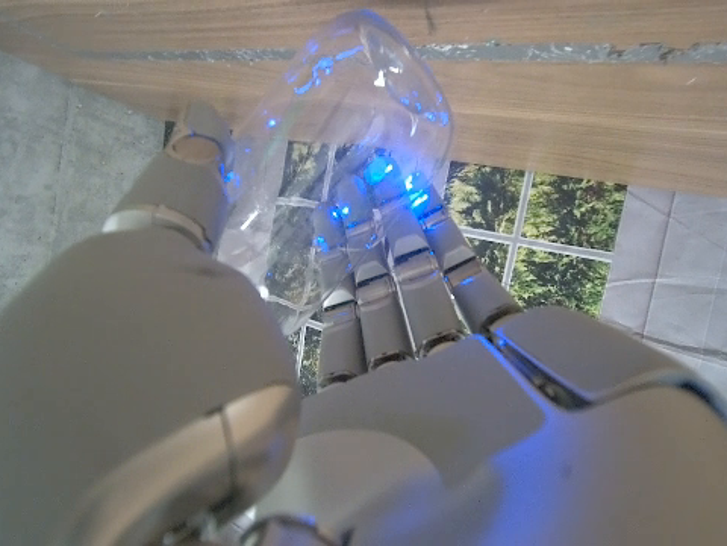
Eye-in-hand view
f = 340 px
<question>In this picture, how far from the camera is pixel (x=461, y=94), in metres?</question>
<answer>About 0.301 m.</answer>
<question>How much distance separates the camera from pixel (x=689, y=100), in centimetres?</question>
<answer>Roughly 22.2 cm.</answer>
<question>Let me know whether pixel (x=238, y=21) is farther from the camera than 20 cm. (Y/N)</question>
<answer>Y.</answer>
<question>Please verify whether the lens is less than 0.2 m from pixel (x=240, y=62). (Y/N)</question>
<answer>N.</answer>
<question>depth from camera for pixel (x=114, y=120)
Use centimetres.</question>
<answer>It's about 74.4 cm away.</answer>
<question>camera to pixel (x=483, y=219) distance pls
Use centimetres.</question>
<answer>Roughly 48.1 cm from the viewpoint.</answer>
